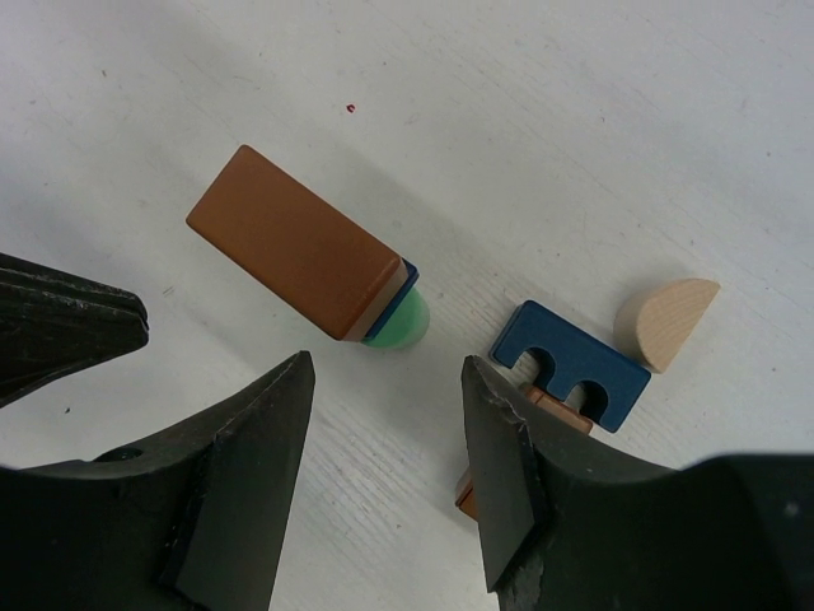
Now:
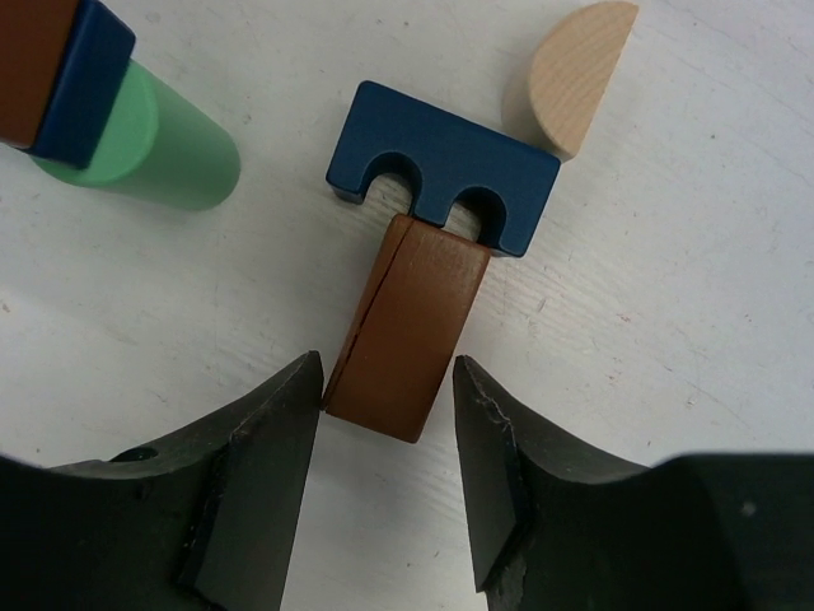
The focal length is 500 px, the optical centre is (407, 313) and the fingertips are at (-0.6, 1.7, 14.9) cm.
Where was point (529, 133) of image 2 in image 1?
[633, 352]
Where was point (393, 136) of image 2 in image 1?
[541, 338]
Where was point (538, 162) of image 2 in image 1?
[636, 372]
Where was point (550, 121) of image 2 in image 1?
[648, 347]
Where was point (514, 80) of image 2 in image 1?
[628, 316]
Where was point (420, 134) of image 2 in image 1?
[559, 340]
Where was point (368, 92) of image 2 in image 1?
[530, 307]
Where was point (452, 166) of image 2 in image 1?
[576, 363]
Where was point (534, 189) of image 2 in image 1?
[630, 389]
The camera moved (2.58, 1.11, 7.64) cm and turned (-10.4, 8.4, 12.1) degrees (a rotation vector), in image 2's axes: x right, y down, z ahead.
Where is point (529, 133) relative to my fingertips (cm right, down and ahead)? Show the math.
In image 1: (633, 352)
Lens distortion: small
Without the rotation = (633, 352) rotated by (10.4, -8.4, -12.1) degrees = (545, 223)
Shift in y = 223 - 133 = 90 px
Pixels from centre = 223 - 313 = -90 px
Depth = (focal length * move down - pixels from centre * move ahead) / shift = (500 * 1.11 - (-90) * 7.64) / 90 = (555 - (-687.6)) / 90 = 1242.6 / 90 = 13.8 cm
Right of the camera = (x - centre x) * depth / focal length = (529 - 407) * 13.8 / 500 = 3.4 cm
Down from the camera = (y - centre y) * depth / focal length = (133 - 313) * 13.8 / 500 = -5.0 cm
From the fingertips = (right, down, depth) - fingertips = (3.4, -5.0, 13.8) - (-0.6, 1.7, 14.9) = (4.0, -6.7, -1.1) cm
Between the fingers? no
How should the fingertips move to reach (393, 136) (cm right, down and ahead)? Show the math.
In image 1: (541, 338)
Lens distortion: small
Without the rotation = (541, 338) rotated by (10.4, -8.4, -12.1) degrees = (459, 227)
Shift in y = 227 - 136 = 91 px
Pixels from centre = 227 - 313 = -86 px
Depth = (focal length * move down - pixels from centre * move ahead) / shift = (500 * 1.11 - (-86) * 7.64) / 91 = (555 - (-657.04)) / 91 = 1212.04 / 91 = 13.3 cm
Right of the camera = (x - centre x) * depth / focal length = (393 - 407) * 13.3 / 500 = -0.4 cm
Down from the camera = (y - centre y) * depth / focal length = (136 - 313) * 13.3 / 500 = -4.7 cm
From the fingertips = (right, down, depth) - fingertips = (-0.4, -4.7, 13.3) - (-0.6, 1.7, 14.9) = (0.2, -6.4, -1.6) cm
Between the fingers? no
